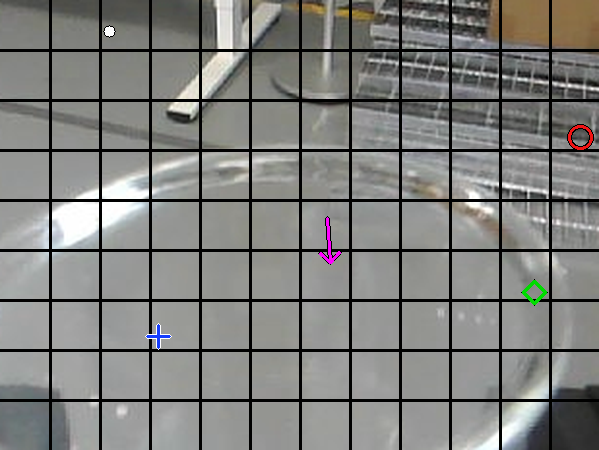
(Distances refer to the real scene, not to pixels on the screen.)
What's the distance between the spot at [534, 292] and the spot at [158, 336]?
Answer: Best guess: 9.1cm.
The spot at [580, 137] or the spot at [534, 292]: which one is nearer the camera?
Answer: It looks like the spot at [534, 292] is nearer.
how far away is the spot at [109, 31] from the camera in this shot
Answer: It's roughly 255.5cm from the lens.
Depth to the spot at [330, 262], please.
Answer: Estimated at 19.0cm.
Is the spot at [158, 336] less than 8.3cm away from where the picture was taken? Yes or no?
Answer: no
